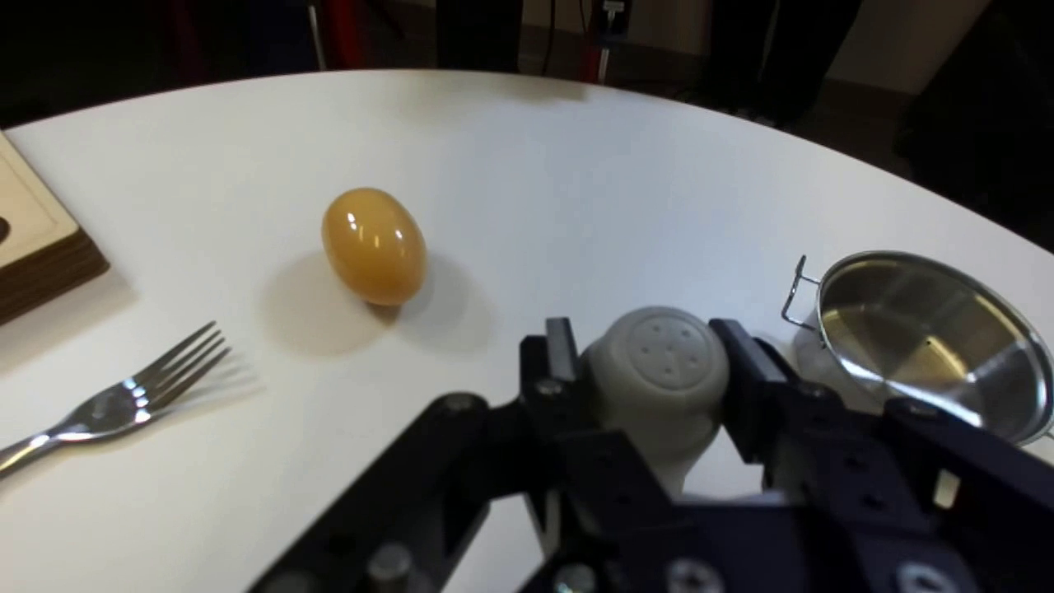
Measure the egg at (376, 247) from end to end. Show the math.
True size ~ 5.7 cm
Opposite edges: (332, 203), (418, 289)
Size in pixels = sqrt((418 - 332)**2 + (289 - 203)**2) = 122 px
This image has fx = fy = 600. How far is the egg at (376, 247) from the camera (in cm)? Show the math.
Distance = focal length * true size / size in pixels = 600 * 5.7 / 122 = 28.0 cm
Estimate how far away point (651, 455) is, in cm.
13.6
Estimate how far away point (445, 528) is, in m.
0.109
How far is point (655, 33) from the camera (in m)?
1.787
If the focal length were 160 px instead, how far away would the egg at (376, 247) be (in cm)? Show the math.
Distance = focal length * true size / size in pixels = 160 * 5.7 / 122 = 7.5 cm
